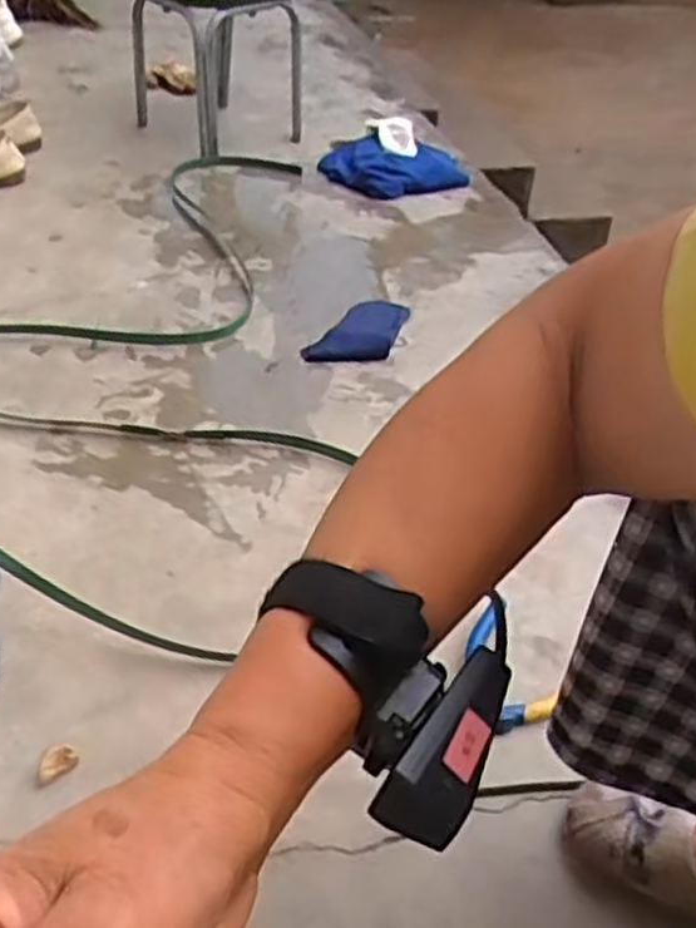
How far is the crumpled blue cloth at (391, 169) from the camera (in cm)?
151.2
